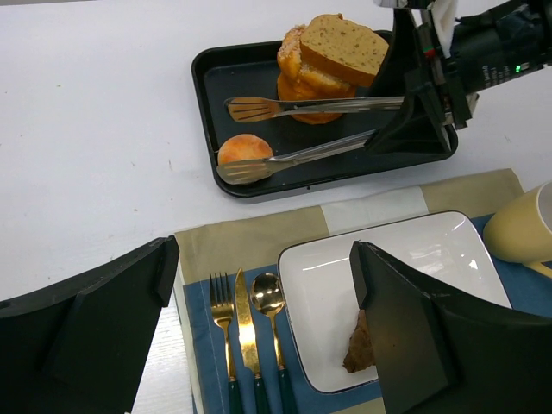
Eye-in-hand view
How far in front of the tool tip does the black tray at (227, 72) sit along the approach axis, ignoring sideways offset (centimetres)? 39.1
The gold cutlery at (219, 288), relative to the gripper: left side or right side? left
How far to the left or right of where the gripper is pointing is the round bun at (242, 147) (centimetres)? left 3.6
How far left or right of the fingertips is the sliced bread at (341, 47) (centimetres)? right 8.0
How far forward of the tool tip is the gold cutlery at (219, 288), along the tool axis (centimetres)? 9.0
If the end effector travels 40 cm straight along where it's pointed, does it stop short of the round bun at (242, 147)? No
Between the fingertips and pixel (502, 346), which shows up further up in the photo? The fingertips
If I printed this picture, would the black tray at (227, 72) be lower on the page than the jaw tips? No
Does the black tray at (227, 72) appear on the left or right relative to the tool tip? left
